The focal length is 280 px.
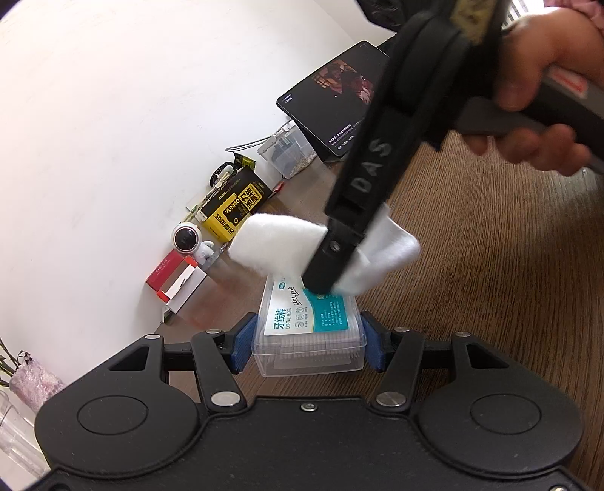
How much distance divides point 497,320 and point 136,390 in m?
0.15

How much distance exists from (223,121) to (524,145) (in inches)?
33.35

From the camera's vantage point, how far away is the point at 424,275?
17.2cm

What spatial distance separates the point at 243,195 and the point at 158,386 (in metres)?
0.69

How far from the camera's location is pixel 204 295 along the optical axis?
0.50 metres

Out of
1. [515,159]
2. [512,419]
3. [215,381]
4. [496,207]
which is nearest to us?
[512,419]

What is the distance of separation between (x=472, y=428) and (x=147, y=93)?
916mm

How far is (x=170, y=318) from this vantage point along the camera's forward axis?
56.9 centimetres

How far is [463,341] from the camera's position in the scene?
0.277 feet

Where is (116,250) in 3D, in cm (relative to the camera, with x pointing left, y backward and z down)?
(47.2, -57.9, 0.0)

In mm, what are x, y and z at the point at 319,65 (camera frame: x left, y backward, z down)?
(-47, -1045, -808)

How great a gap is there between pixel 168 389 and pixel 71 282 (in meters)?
0.69

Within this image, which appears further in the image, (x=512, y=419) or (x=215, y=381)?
(x=215, y=381)

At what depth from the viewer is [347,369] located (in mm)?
125

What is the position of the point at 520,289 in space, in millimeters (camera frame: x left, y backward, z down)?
(-108, -114, 20)

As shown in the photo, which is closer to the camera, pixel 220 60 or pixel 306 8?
pixel 220 60

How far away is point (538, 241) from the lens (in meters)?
0.12

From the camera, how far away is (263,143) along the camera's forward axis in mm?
709

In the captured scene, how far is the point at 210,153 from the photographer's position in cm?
74.8

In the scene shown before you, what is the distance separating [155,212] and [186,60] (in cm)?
51.4

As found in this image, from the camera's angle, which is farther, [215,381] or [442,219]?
[442,219]

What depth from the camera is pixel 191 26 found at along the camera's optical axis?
2.299 ft

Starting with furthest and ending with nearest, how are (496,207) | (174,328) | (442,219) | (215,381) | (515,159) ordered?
(174,328), (442,219), (496,207), (515,159), (215,381)
